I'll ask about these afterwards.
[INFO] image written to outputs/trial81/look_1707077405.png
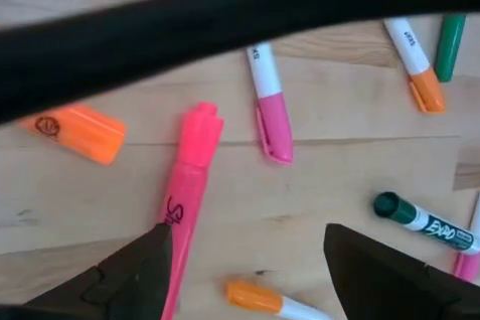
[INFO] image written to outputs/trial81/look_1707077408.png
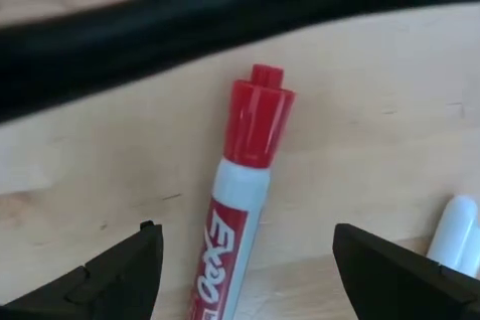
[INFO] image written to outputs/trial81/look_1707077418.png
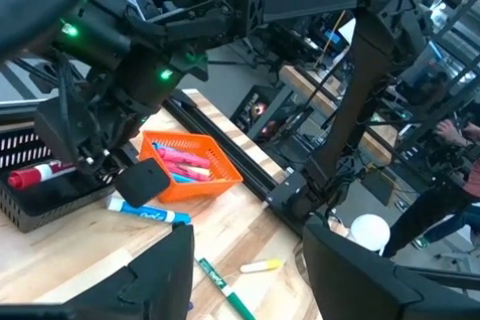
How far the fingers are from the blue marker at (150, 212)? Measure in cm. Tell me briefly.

I'd put it at 35.0 centimeters.

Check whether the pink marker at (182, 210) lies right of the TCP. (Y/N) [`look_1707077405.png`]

N

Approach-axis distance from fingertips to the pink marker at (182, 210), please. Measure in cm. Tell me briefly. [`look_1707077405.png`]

I'd say 3.9 centimeters.

